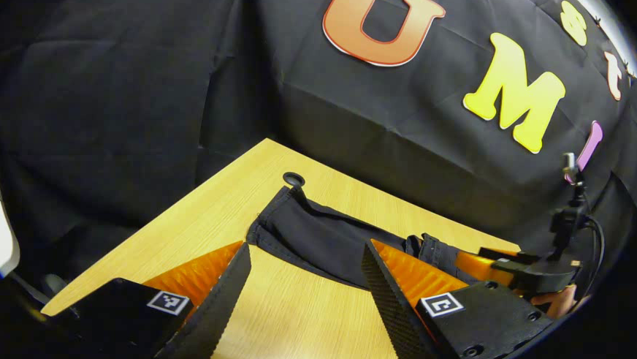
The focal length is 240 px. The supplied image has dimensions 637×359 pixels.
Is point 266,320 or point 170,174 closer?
point 266,320

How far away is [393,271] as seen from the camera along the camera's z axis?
0.108 m

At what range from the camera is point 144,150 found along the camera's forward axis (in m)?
0.593

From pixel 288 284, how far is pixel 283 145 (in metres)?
0.485

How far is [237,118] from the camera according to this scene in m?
0.675

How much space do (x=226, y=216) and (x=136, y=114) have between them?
50.4cm

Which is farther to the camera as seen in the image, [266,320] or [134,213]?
[134,213]

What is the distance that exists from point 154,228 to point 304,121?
0.495m

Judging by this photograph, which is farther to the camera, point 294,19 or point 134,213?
point 134,213

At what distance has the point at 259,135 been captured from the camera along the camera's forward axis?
0.701 meters

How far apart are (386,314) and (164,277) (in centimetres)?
11.1

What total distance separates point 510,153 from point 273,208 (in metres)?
0.694

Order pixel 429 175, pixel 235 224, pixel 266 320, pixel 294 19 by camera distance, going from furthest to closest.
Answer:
pixel 429 175 > pixel 294 19 > pixel 235 224 > pixel 266 320

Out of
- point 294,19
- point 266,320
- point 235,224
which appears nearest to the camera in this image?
point 266,320

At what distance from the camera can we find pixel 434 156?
60.3 centimetres

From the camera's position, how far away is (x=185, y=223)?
30.8cm

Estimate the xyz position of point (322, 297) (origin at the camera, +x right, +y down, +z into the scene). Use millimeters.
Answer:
(7, 193, 296)

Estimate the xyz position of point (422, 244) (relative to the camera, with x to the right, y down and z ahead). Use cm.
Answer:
(22.9, 16.9, 46.7)

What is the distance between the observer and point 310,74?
56.8cm

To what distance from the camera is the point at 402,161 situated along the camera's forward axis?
635 millimetres

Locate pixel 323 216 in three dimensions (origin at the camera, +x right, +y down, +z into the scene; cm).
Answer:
(0.9, 7.9, 43.8)

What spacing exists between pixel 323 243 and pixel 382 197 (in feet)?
1.069

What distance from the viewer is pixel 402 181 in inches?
26.27
